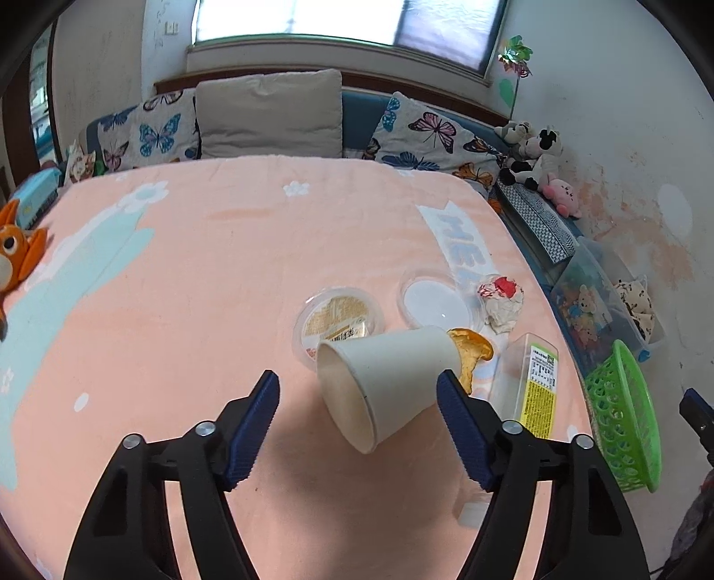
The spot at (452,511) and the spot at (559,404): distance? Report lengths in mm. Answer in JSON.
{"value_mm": 166}

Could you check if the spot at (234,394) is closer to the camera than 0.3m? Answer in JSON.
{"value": true}

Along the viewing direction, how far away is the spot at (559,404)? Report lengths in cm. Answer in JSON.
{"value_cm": 21.9}

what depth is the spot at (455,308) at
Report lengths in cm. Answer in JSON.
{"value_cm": 27.6}

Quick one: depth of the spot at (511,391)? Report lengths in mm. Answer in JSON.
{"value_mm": 189}

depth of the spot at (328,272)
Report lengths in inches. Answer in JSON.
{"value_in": 10.8}

